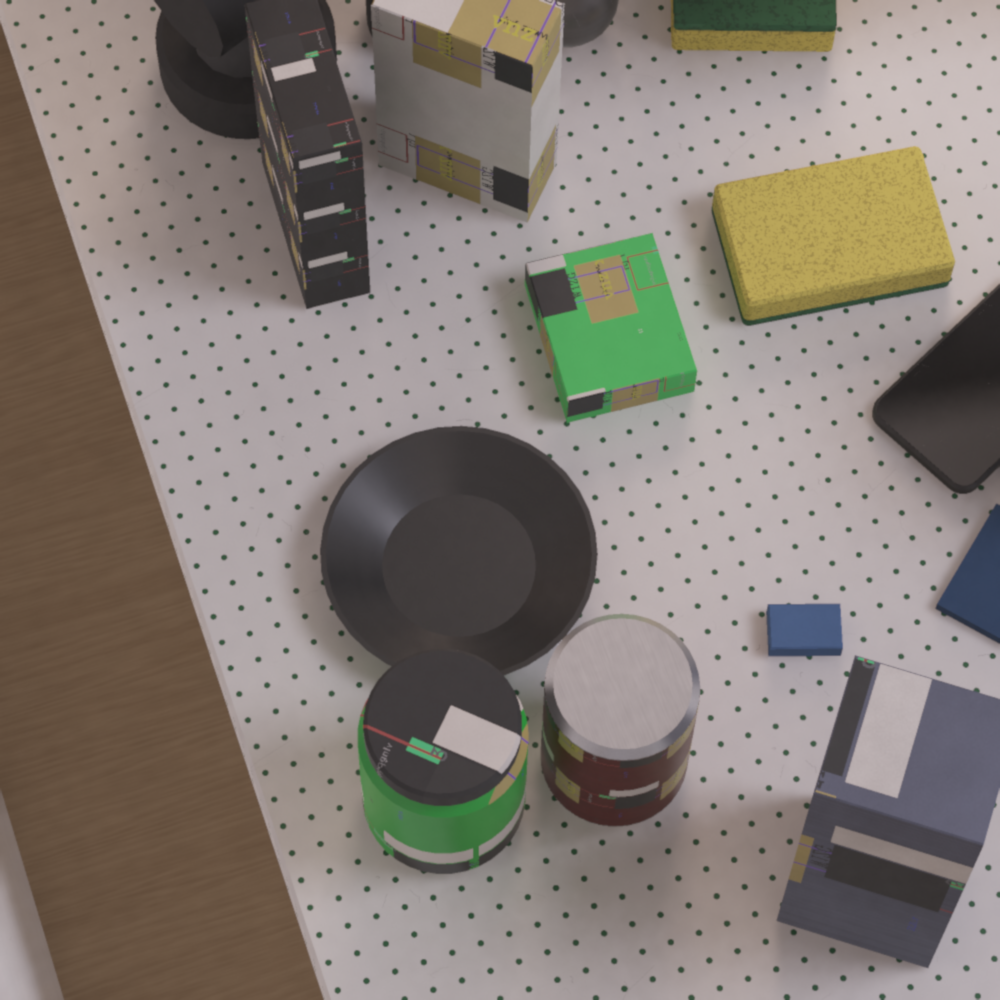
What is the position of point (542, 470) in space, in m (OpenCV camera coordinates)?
(0.022, -0.015, 1.791)

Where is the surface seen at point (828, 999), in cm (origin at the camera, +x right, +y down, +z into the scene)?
(16.1, 24.4, 170.1)

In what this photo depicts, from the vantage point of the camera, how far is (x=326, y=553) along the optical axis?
1.769 meters

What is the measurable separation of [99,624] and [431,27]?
814 mm

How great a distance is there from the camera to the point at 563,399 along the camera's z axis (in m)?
1.812

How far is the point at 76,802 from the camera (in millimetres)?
2380

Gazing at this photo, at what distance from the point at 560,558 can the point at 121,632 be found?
0.716 meters

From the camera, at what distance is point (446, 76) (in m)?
1.762

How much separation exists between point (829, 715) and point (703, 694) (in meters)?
0.064

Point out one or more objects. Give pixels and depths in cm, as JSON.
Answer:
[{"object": "box", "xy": [610, 327], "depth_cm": 181.4}]

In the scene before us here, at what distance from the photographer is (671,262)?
186.0cm

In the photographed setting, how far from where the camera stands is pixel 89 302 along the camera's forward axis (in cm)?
253.0

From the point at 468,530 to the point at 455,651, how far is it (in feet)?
0.512

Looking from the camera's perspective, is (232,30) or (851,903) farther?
(232,30)

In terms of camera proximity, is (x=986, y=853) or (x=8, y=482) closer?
(x=986, y=853)

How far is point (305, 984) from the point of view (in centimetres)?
233.1

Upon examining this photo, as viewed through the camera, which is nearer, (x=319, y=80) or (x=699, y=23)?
(x=319, y=80)

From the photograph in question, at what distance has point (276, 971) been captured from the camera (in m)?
2.334
